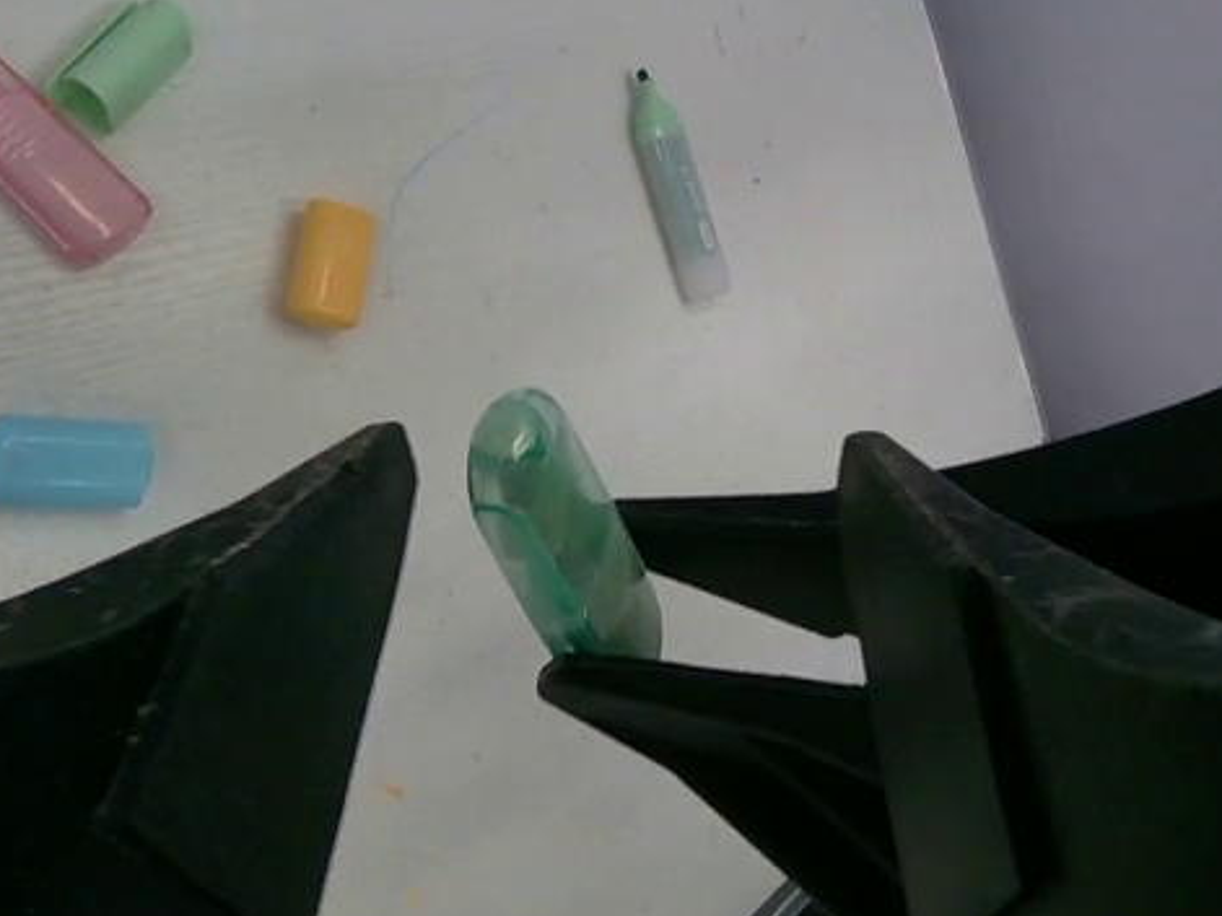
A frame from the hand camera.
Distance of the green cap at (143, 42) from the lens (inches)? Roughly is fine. Estimated at 12 in.
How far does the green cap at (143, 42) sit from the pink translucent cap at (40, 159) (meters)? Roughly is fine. I get 0.04 m.
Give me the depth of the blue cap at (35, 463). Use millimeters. The camera is 265 mm from the blue cap at (35, 463).
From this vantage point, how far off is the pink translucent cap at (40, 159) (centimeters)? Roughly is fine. It's about 28 cm away.
